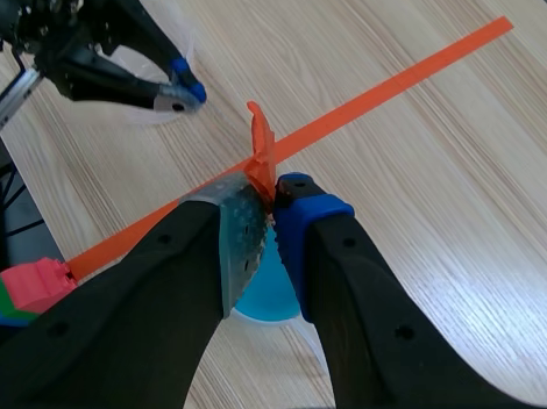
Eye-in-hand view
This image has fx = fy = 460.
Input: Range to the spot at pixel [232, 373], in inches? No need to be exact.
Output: ~15 in.
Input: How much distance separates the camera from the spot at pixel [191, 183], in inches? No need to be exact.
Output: ~17 in.
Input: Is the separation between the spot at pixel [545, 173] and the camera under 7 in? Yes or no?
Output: No.
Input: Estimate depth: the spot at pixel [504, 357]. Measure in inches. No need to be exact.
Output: ~16 in.
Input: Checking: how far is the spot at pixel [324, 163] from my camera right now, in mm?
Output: ~444 mm.
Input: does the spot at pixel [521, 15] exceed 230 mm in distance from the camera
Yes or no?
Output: Yes.
